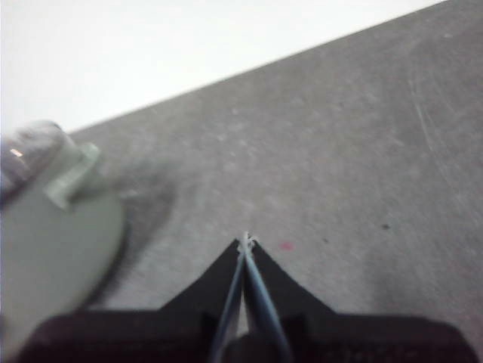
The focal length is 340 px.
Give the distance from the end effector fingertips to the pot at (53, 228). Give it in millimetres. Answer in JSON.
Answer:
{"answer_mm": 246}
